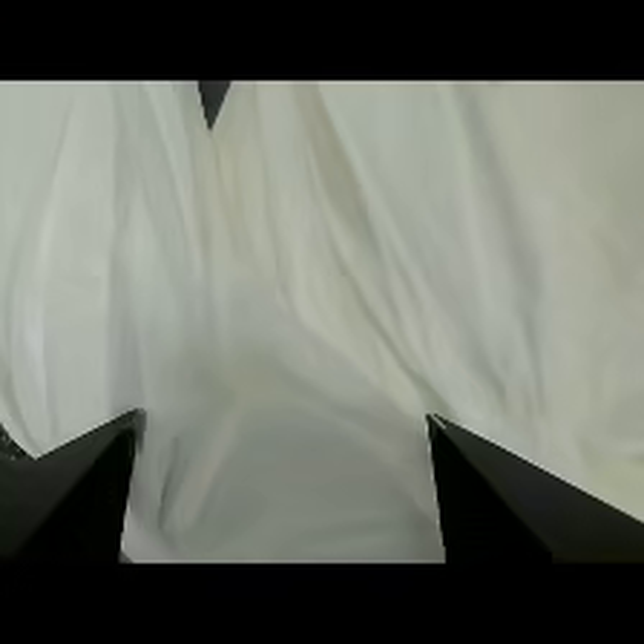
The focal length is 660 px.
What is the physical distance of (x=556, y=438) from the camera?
9.14 inches

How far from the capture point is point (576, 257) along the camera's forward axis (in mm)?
235

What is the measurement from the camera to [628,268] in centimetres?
23.5

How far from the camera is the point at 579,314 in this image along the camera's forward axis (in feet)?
0.769

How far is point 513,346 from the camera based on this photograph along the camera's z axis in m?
0.230

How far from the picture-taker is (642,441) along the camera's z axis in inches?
9.34
